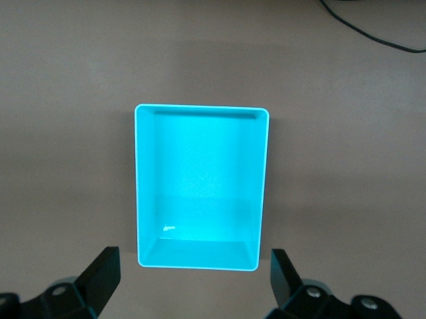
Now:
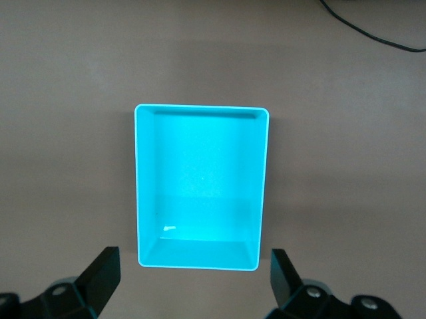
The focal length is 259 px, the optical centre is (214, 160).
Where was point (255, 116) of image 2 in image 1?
[255, 116]
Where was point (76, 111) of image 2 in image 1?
[76, 111]
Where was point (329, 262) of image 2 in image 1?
[329, 262]
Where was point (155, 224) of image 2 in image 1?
[155, 224]
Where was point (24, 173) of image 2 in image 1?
[23, 172]
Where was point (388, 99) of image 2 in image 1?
[388, 99]
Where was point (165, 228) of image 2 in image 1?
[164, 229]
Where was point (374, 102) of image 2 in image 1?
[374, 103]
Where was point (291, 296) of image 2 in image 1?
on the gripper
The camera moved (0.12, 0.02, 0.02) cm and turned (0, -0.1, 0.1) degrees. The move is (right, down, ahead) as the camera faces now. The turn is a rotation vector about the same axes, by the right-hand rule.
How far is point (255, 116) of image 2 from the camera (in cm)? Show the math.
Match in image 1: (255, 116)
Lens distortion: small
Without the rotation = (255, 116) rotated by (0, 0.1, -0.1) degrees = (255, 116)
Shift in x = 255 - 255 = 0 px, too small to triangulate
Estimated depth ≈ 54.7 cm
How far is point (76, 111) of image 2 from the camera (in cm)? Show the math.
Match in image 1: (76, 111)
Lens distortion: small
Without the rotation = (76, 111) rotated by (0, 0.1, -0.1) degrees = (76, 111)
Shift in x = 76 - 76 = 0 px, too small to triangulate
Estimated depth ≈ 56.2 cm
